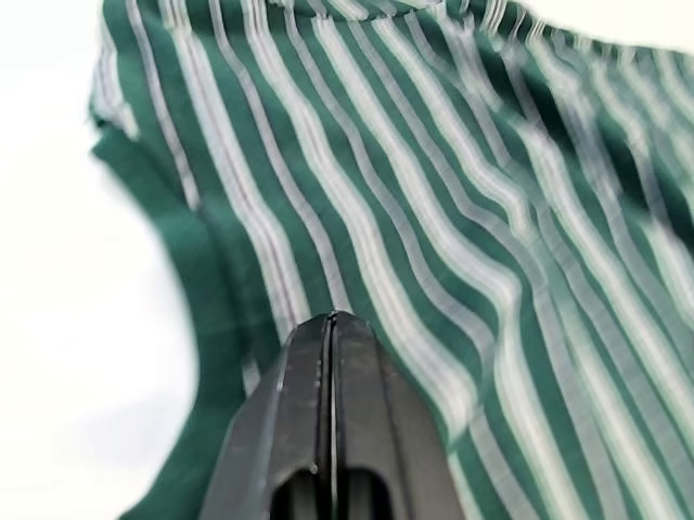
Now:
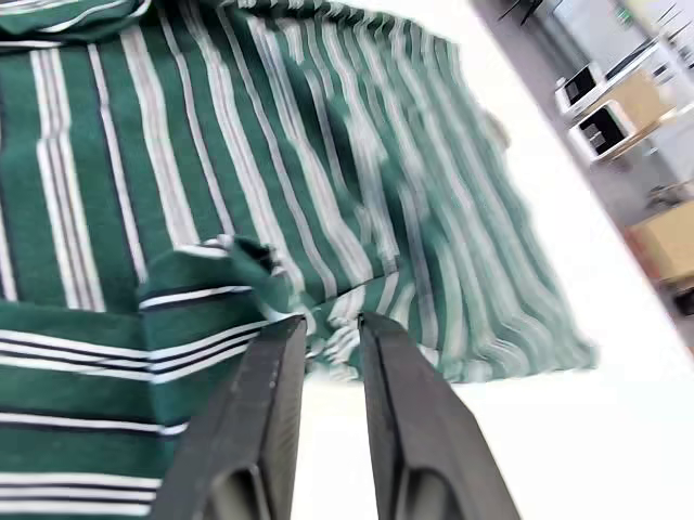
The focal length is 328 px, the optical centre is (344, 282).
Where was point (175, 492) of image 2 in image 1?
on the gripper
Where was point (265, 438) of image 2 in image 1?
on the gripper
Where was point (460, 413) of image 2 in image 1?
on the gripper
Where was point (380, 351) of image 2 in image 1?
on the gripper
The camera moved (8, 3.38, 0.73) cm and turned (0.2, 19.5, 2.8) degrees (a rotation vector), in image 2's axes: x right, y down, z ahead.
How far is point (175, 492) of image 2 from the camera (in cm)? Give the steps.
Same point in image 1: it moves with the camera, so can't triangulate
Depth by eye ≈ 5.1 cm
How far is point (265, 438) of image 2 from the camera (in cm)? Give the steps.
Same point in image 1: it moves with the camera, so can't triangulate
Depth by eye ≈ 5.7 cm
